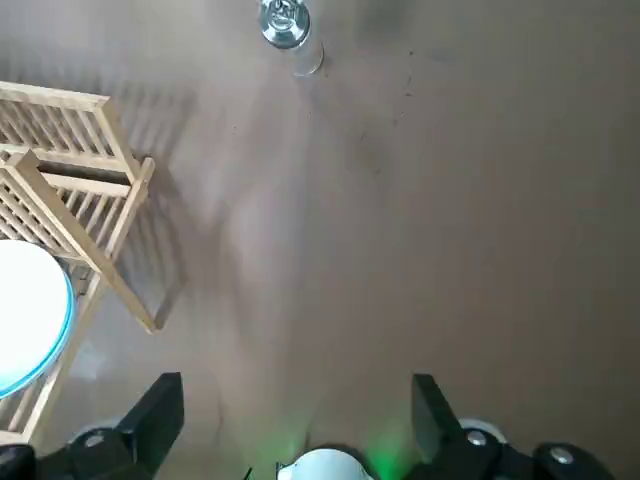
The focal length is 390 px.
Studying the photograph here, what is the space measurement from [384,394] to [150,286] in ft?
1.460

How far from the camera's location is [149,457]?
111 millimetres

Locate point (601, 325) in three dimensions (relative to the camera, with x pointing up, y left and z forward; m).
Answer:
(-0.136, -0.454, 0.622)

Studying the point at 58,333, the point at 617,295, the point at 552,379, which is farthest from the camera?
the point at 552,379

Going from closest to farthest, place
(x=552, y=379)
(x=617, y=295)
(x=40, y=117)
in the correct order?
(x=40, y=117)
(x=617, y=295)
(x=552, y=379)

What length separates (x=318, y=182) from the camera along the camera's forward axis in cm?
59.5

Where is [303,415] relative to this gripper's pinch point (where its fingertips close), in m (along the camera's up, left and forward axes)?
(-0.260, 0.024, 0.542)

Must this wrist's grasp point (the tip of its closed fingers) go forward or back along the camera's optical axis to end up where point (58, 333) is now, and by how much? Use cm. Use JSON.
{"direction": "forward", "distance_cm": 29.5}

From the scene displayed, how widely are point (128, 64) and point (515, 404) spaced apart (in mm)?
834

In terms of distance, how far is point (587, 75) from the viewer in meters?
0.535

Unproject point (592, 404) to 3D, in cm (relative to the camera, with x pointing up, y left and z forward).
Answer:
(-27.9, -46.4, 65.7)

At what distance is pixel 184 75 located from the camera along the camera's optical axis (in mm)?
569

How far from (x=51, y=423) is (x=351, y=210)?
70.2 cm

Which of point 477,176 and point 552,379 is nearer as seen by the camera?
point 477,176

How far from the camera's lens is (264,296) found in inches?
25.46

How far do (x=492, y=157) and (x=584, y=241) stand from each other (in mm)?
197

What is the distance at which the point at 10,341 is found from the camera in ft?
1.511

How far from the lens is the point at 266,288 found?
64.3cm

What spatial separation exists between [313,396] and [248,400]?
11.9 cm

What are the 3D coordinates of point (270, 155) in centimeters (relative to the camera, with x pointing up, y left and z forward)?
(13.1, 7.7, 59.0)

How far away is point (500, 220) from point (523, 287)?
0.388ft

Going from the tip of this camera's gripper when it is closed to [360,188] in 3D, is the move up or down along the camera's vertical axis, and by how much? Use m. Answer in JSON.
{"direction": "up", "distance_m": 0.136}

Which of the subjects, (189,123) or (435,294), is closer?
(189,123)

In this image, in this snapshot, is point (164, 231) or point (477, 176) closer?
point (477, 176)

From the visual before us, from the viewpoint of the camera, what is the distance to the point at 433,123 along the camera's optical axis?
0.564 metres

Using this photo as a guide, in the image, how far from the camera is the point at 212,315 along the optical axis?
661 mm

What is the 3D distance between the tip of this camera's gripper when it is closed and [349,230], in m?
0.463
